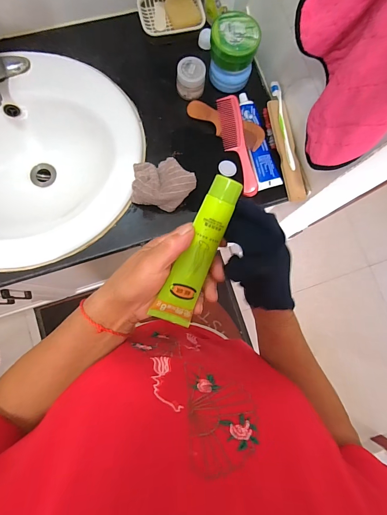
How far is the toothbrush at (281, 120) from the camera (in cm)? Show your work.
Edge pixels: (273, 81), (295, 170)
True size parallel to the image plane ≈ 18.9 cm
Apparent size = √((295 − 273)² + (170 − 81)²) = 92 px
Focal length ≈ 290 px
Distance from the camera = focal length × true size ÷ apparent size = 290 × 18.9 ÷ 92 = 59.6 cm
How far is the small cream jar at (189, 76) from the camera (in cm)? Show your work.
Edge pixels: (192, 56), (189, 101)
True size parallel to the image plane ≈ 9.3 cm
Apparent size = √((192 − 189)² + (101 − 56)²) = 45 px
Distance from the camera = focal length × true size ÷ apparent size = 290 × 9.3 ÷ 45 = 59.9 cm
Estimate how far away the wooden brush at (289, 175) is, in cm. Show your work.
Edge pixels: (274, 99), (299, 202)
True size parallel to the image plane ≈ 21.6 cm
Apparent size = √((299 − 274)² + (202 − 99)²) = 106 px
Distance from the camera = focal length × true size ÷ apparent size = 290 × 21.6 ÷ 106 = 59.1 cm
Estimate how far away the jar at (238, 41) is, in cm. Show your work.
Edge pixels: (235, 11), (235, 71)
True size parallel to the image plane ≈ 11.9 cm
Apparent size = 71 − 11 = 60 px
Distance from the camera = focal length × true size ÷ apparent size = 290 × 11.9 ÷ 60 = 57.5 cm
